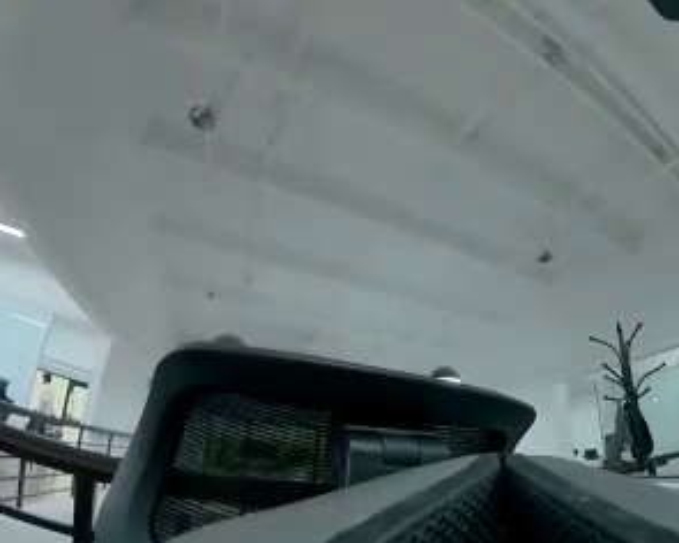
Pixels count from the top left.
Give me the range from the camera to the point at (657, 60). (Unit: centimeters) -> Roughly 192.1 centimeters.
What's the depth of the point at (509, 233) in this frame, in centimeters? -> Roughly 453.4 centimeters.
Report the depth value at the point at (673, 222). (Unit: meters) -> Roughly 3.443 meters.
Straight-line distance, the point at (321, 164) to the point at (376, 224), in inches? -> Roughly 43.5 inches.
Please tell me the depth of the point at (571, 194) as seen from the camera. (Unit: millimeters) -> Roughly 3716 millimeters.
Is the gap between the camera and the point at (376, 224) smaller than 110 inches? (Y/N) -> N.
